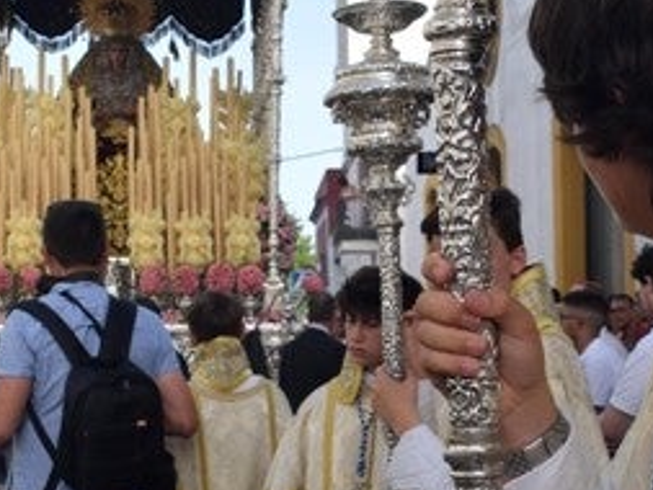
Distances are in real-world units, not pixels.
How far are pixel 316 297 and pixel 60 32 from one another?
24.0 feet

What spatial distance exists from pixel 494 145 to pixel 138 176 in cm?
486

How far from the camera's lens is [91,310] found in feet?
16.3

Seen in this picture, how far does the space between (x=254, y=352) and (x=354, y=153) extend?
627 cm

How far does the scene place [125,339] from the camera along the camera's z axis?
491cm

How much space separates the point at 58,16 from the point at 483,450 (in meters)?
14.7

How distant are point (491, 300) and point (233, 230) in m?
10.8

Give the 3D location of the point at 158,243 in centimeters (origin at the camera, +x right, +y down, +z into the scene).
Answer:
(-139, -1, 1250)

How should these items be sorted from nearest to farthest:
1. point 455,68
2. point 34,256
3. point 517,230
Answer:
point 455,68 < point 517,230 < point 34,256

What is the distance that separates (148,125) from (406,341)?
972 cm

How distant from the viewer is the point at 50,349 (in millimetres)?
4840

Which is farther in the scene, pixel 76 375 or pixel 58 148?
pixel 58 148

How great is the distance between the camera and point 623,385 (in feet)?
17.8

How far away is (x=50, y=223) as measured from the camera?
4995 millimetres

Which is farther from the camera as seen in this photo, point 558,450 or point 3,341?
point 3,341

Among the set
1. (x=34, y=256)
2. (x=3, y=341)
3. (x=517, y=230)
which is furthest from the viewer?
(x=34, y=256)

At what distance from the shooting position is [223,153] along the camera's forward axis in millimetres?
12882

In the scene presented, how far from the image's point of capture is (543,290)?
3872 mm

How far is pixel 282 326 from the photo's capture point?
12656mm

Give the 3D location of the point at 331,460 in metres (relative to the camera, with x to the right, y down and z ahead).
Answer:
(0.01, 0.62, 4.36)

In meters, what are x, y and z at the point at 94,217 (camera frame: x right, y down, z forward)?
(-0.77, -0.09, 5.04)

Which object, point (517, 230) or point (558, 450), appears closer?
point (558, 450)

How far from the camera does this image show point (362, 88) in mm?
3896
